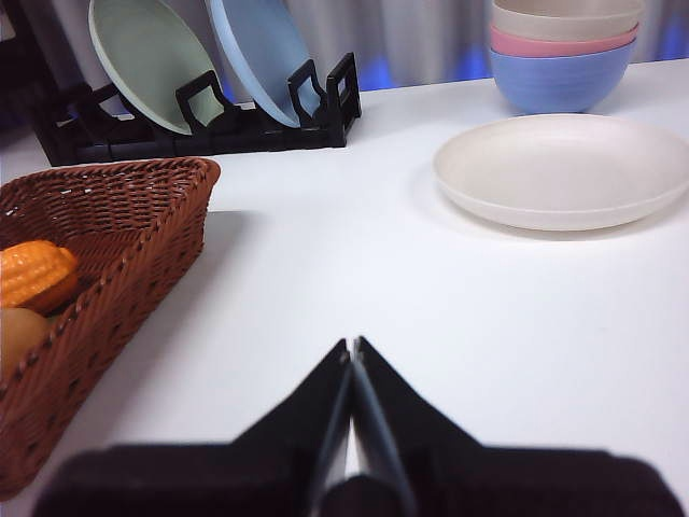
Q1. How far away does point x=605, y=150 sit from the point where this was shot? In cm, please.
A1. 43.7 cm

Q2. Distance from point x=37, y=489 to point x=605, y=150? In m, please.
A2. 0.478 m

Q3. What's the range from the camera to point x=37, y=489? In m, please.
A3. 0.235 m

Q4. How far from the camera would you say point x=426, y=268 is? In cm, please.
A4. 34.2 cm

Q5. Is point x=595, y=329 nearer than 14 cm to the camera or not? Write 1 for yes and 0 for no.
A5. 0

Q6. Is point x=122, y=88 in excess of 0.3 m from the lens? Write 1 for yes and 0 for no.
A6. 1

